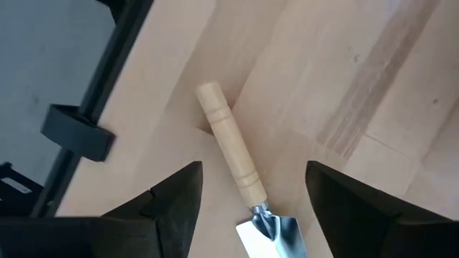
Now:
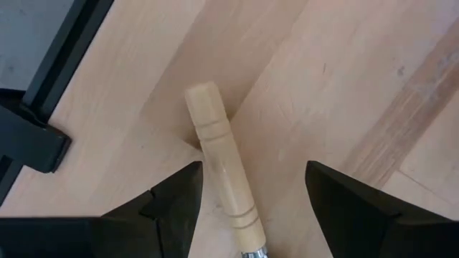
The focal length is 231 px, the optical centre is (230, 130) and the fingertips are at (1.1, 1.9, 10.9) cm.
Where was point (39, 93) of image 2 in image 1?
[89, 105]
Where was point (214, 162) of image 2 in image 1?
[222, 137]
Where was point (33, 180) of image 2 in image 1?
[88, 168]
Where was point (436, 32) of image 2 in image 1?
[378, 27]
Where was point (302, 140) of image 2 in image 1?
[287, 119]
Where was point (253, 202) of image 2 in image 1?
[253, 166]
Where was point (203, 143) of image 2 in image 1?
[212, 125]
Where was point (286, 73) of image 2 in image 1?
[270, 69]
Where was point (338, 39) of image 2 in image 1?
[306, 39]
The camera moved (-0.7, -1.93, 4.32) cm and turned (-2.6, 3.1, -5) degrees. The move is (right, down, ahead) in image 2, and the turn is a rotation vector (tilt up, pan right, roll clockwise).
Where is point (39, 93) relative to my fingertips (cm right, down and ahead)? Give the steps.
In image 1: (89, 105)
Lens distortion: small
Without the rotation = (89, 105) rotated by (2.6, -3.1, 5) degrees = (73, 80)
Shift in x = 73 - 39 = 34 px
Pixels from centre = 73 - 230 = -157 px
Depth = (focal length · move right - pixels from centre · move ahead) / shift = (231 · (-0.7) - (-157) · 4.32) / 34 = (-161.7 - (-678.24)) / 34 = 516.54 / 34 = 15.2 cm
Right of the camera = (x - centre x) · depth / focal length = (39 - 230) · 15.2 / 231 = -12.6 cm
Down from the camera = (y - centre y) · depth / focal length = (93 - 130) · 15.2 / 231 = -2.4 cm
Offset = (right, down, depth) - fingertips = (-12.6, -2.4, 15.2) - (1.1, 1.9, 10.9) = (-13.7, -4.3, 4.3) cm
Is that point where the fingertips would close? no
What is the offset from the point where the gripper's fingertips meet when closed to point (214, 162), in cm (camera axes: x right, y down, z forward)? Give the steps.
In image 1: (222, 137)
Lens distortion: small
Without the rotation = (222, 137) rotated by (2.6, -3.1, 5) degrees = (209, 125)
Shift in y = 125 - 162 = -37 px
Pixels from centre = 125 - 130 = -5 px
Depth = (focal length · move down - pixels from centre · move ahead) / shift = (231 · (-1.93) - (-5) · 4.32) / (-37) = (-445.83 - (-21.6)) / (-37) = -424.23 / (-37) = 11.5 cm
Right of the camera = (x - centre x) · depth / focal length = (214 - 230) · 11.5 / 231 = -0.8 cm
Down from the camera = (y - centre y) · depth / focal length = (162 - 130) · 11.5 / 231 = 1.6 cm
Offset = (right, down, depth) - fingertips = (-0.8, 1.6, 11.5) - (1.1, 1.9, 10.9) = (-1.9, -0.3, 0.6) cm
Is that point where the fingertips would close? maybe
